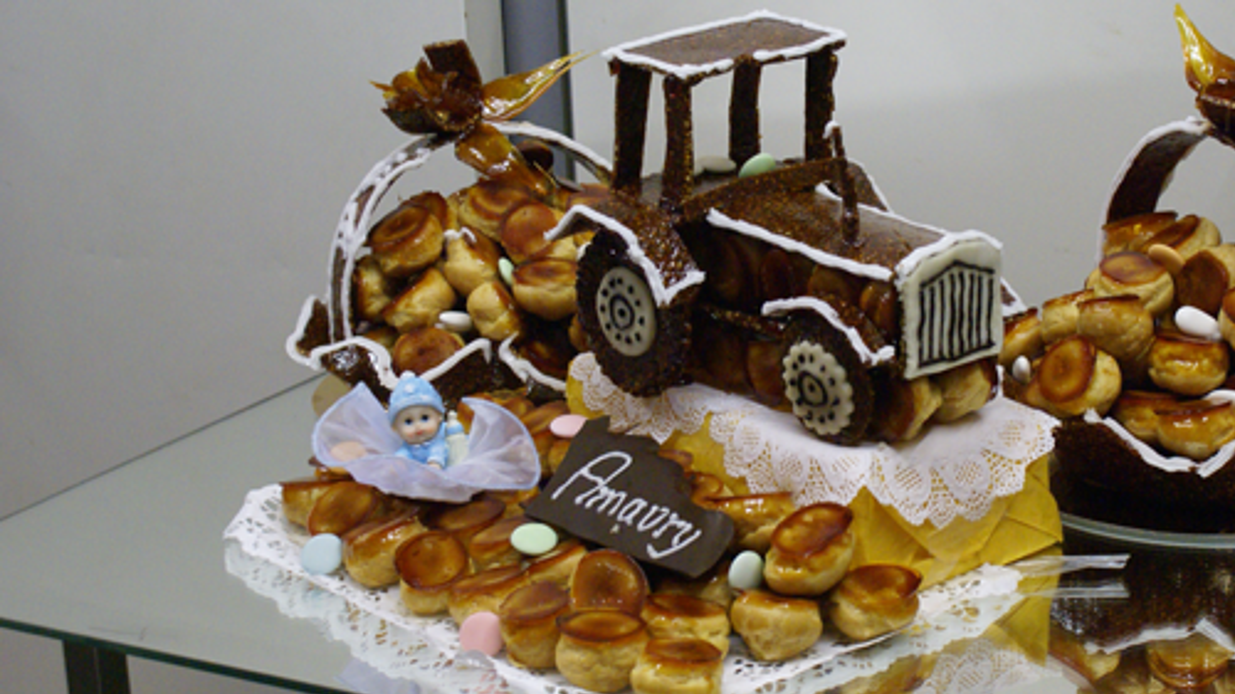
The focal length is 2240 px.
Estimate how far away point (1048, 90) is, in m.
1.601
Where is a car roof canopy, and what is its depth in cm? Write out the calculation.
Location: (710, 62)
Edges: (616, 129), (843, 40)
Span in the image = sqrt((843 - 616)^2 + (129 - 40)^2) = 244 px
Actual span: about 13.4 cm
Distance from the camera = focal length * actual span / span in the image = 2240 * 13.4 / 244 = 123.0 cm
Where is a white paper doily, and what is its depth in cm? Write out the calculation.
Location: (831, 468)
Edges: (584, 403), (1023, 477)
Span in the image = sqrt((1023 - 584)^2 + (477 - 403)^2) = 445 px
Actual span: about 23.7 cm
Distance from the camera = focal length * actual span / span in the image = 2240 * 23.7 / 445 = 119.3 cm
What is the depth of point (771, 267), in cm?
118.5
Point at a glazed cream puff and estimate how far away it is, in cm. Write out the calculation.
Location: (776, 623)
Edges: (732, 616), (821, 631)
Span in the image = sqrt((821 - 732)^2 + (631 - 616)^2) = 90 px
Actual span: about 4.4 cm
Distance from the camera = focal length * actual span / span in the image = 2240 * 4.4 / 90 = 109.5 cm
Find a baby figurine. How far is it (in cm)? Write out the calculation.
Location: (421, 421)
Edges: (403, 374), (440, 468)
Span in the image = sqrt((440 - 403)^2 + (468 - 374)^2) = 101 px
Actual span: about 5.7 cm
Distance from the camera = focal length * actual span / span in the image = 2240 * 5.7 / 101 = 126.4 cm
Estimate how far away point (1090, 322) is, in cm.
123.4
